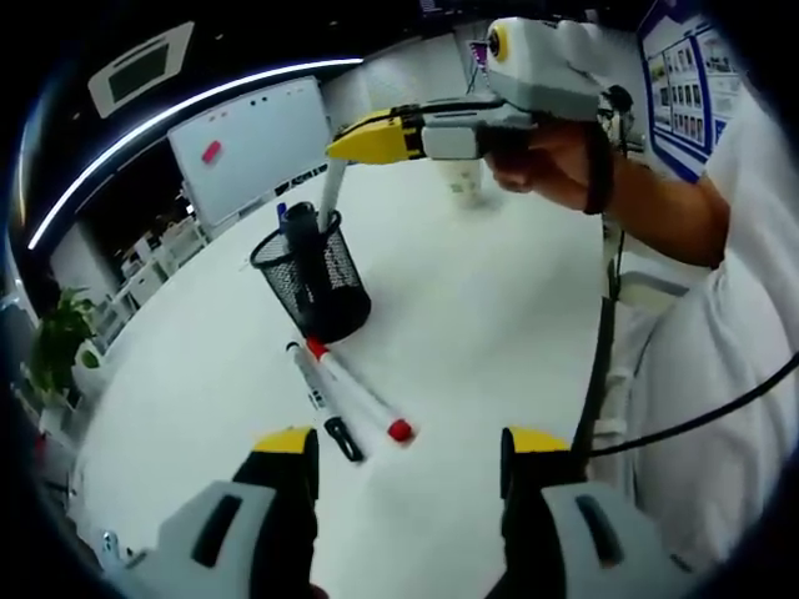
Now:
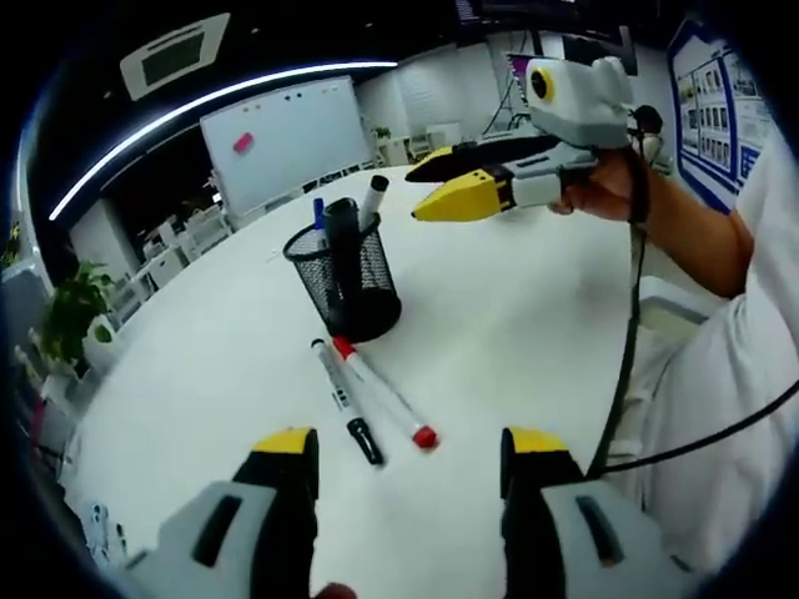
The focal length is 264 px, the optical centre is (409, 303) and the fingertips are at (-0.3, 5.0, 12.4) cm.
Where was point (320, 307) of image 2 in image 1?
[290, 311]
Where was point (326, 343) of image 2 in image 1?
[300, 346]
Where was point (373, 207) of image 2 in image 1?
[332, 207]
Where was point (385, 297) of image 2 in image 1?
[354, 295]
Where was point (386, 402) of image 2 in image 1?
[361, 399]
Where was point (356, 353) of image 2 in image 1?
[329, 353]
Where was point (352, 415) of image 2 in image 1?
[328, 415]
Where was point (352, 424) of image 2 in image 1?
[329, 424]
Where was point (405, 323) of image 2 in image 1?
[375, 319]
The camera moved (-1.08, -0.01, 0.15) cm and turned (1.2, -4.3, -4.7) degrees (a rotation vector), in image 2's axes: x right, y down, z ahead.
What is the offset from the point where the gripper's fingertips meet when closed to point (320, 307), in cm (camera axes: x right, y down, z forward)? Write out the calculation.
In image 1: (290, 311)
Lens distortion: small
With the camera's turn undone = (290, 311) rotated by (-1.2, 4.3, 4.7) degrees = (313, 308)
Shift in x = 313 - 320 = -7 px, too small to triangulate
Depth: about 22.7 cm
Right of the camera: about -8.0 cm
Down from the camera: about 0.3 cm
From the fingertips = (right, down, depth) - fingertips = (-8.0, 0.3, 22.7) - (-0.3, 5.0, 12.4) = (-7.7, -4.7, 10.3) cm
Between the fingers? no
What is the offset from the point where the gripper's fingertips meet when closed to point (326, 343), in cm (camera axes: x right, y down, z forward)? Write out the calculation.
In image 1: (300, 346)
Lens distortion: small
With the camera's turn undone = (300, 346) rotated by (-1.2, 4.3, 4.7) degrees = (319, 342)
Shift in x = 319 - 326 = -7 px, too small to triangulate
Depth: about 25.0 cm
Right of the camera: about -8.3 cm
Down from the camera: about 3.9 cm
From the fingertips = (right, down, depth) - fingertips = (-8.3, 3.9, 25.0) - (-0.3, 5.0, 12.4) = (-8.0, -1.1, 12.6) cm
Between the fingers? no
